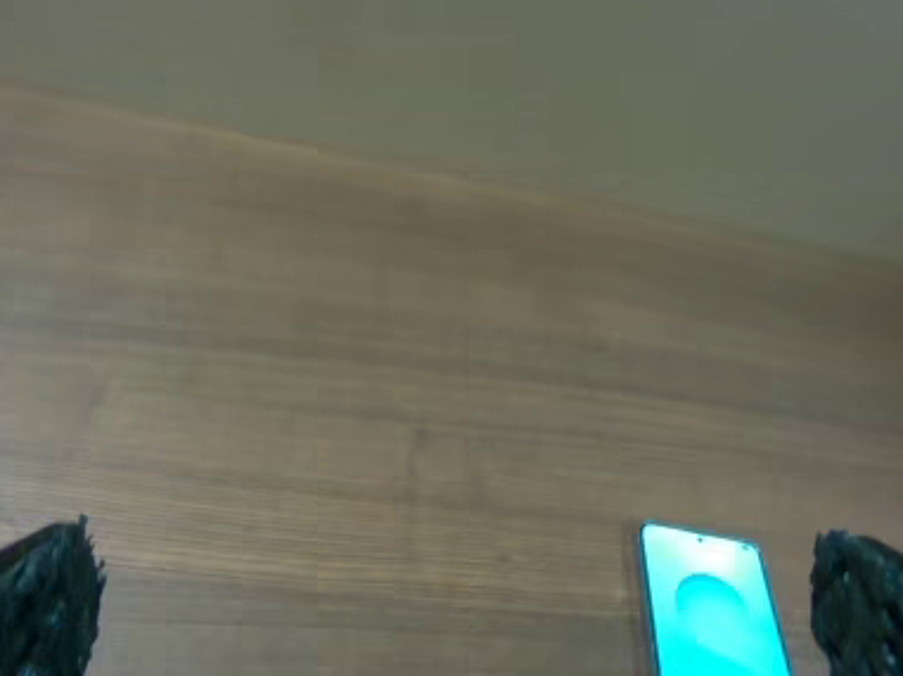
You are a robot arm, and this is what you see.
sideways and up-down end effector shift to the phone: Right 11.9 cm / down 23.6 cm.
the phone forward separation from fingertips along the tool axis: 19.4 cm.
